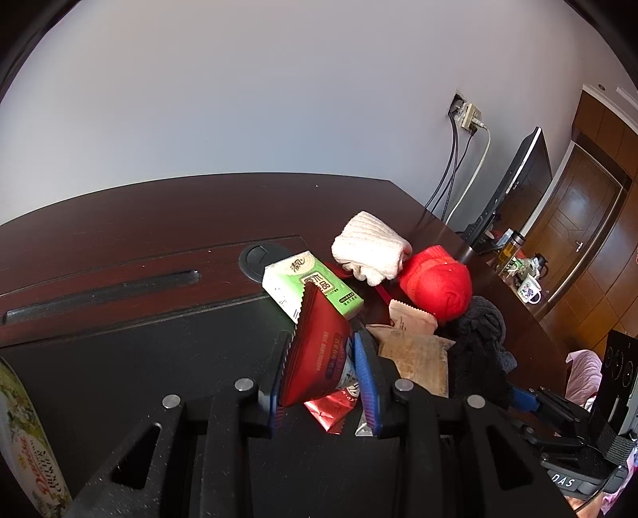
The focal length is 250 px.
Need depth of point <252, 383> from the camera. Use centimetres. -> 7.7 centimetres
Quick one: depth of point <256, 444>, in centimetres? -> 11.7 centimetres
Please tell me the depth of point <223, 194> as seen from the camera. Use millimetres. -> 310 millimetres
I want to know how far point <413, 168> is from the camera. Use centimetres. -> 57.5 centimetres
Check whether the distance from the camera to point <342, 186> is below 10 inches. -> No
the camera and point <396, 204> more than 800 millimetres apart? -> No
